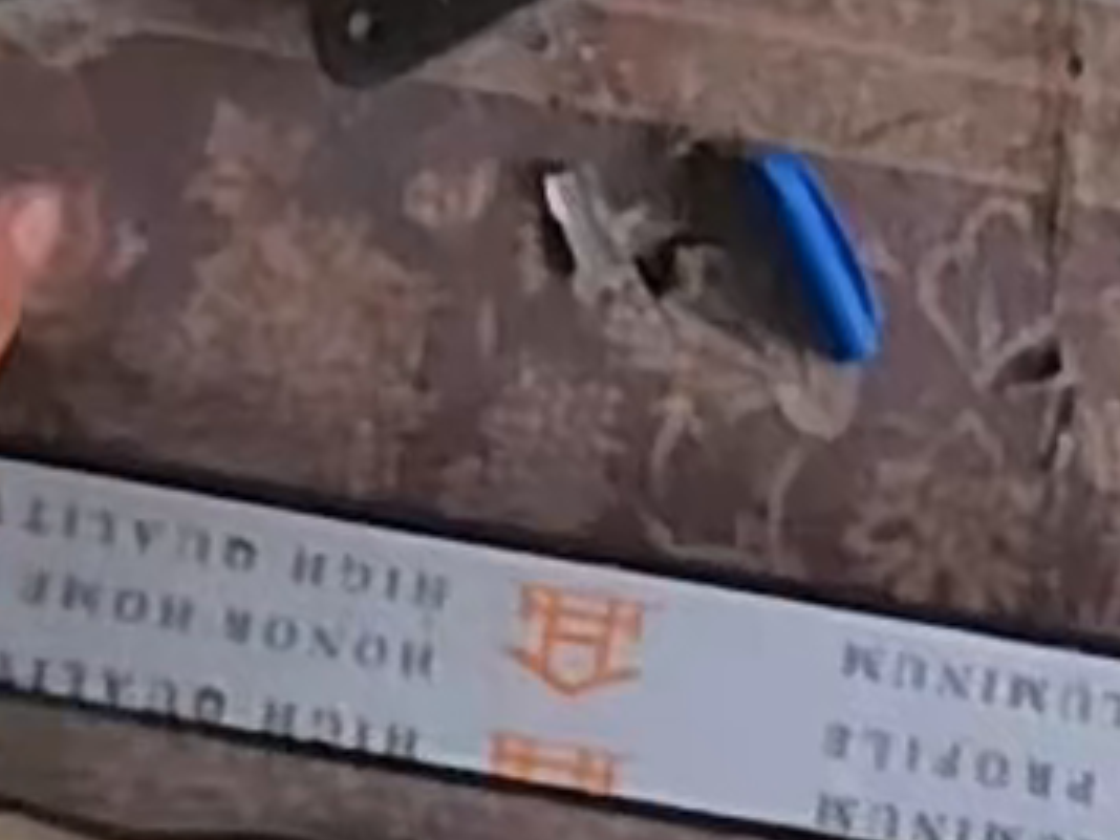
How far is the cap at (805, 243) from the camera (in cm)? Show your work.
Edges: (777, 148), (863, 366)
True span ≈ 5.7 cm
Apparent span = √((863 − 777)² + (366 − 148)²) = 234 px
Focal length ≈ 2480 px
Distance = focal length × true span ÷ apparent span = 2480 × 5.7 ÷ 234 = 60.4 cm
